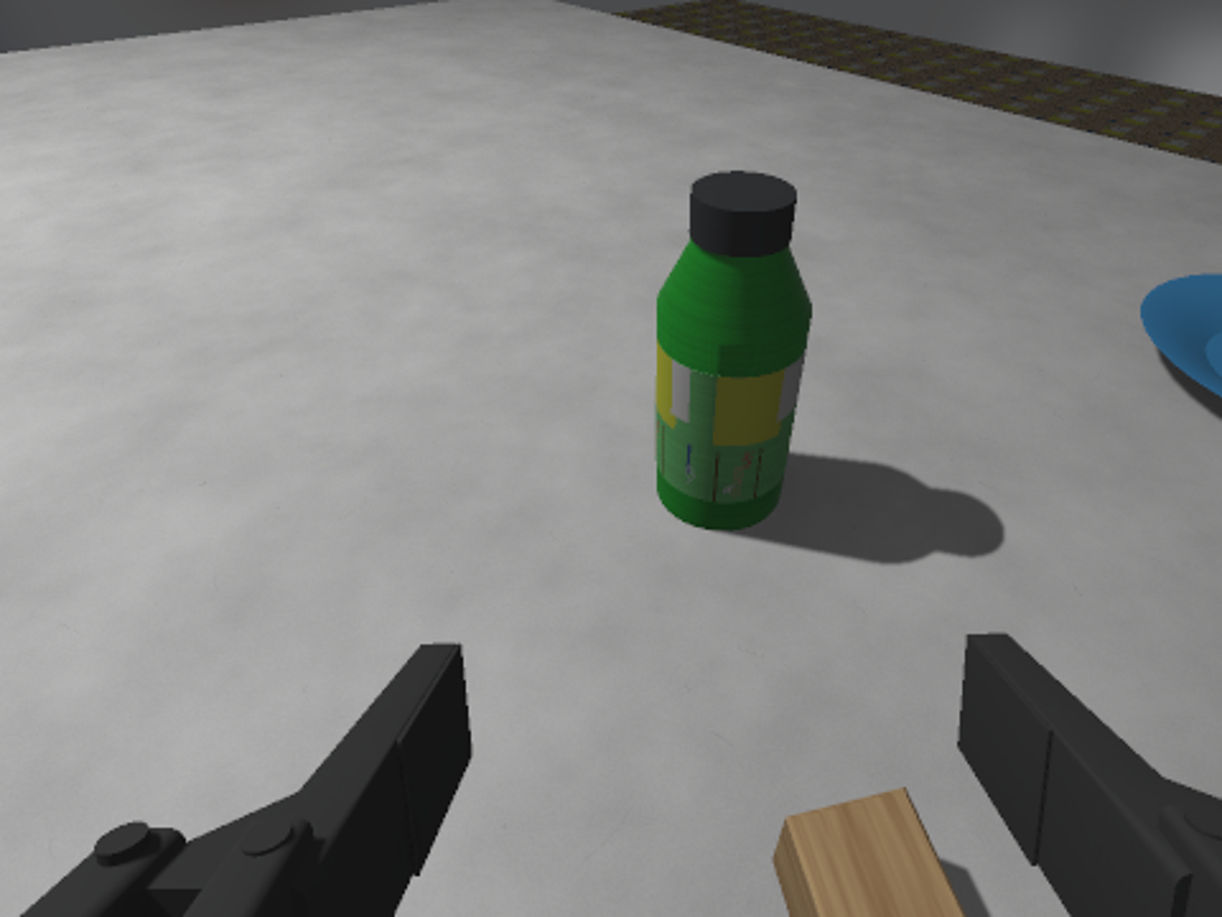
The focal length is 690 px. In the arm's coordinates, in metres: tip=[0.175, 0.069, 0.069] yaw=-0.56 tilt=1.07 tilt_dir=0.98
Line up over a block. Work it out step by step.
Block: pixel (864, 862)
Spot straight below the gripper: (695, 858)
Gap right in the picture ≈ 0.035 m
Gap up in the picture ≈ -0.010 m
Picture right, in the arm's axes = (cos(yaw), sin(yaw)) = (cos(-0.56), sin(-0.56)) = (0.847, -0.531)
Picture up, in the arm's axes = (-sin(yaw), cos(yaw)) = (0.531, 0.847)
Move = gap right * picture right + gap up * picture up = 0.035 * (0.847, -0.531) + (-0.010) * (0.531, 0.847) = (0.024, -0.027) m
Goal = tip + move = (0.175, 0.069) + (0.024, -0.027) = (0.199, 0.042) m
Distance to move = sqrt(0.024^2 + (-0.027)^2) = 0.036 m
Lined up before moving (within 0.02 m)? 0.036 >= 0.02, so no
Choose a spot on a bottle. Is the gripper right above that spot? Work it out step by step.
Bottle: pixel (729, 352)
Spot straight below the gripper: (695, 858)
Gap right in the picture ≈ 0.011 m
Gap up in the picture ≈ 0.109 m
Picture right, in the arm's axes = (cos(yaw), sin(yaw)) = (cos(-0.56), sin(-0.56)) = (0.847, -0.531)
Picture up, in the arm's axes = (-sin(yaw), cos(yaw)) = (0.531, 0.847)
Move = gap right * picture right + gap up * picture up = 0.011 * (0.847, -0.531) + 0.109 * (0.531, 0.847) = (0.067, 0.086) m
Goal = tip + move = (0.175, 0.069) + (0.067, 0.086) = (0.242, 0.155) m
Distance to move = sqrt(0.067^2 + 0.086^2) = 0.109 m
Lined up (within 0.02 m)? 0.109 >= 0.02, so no
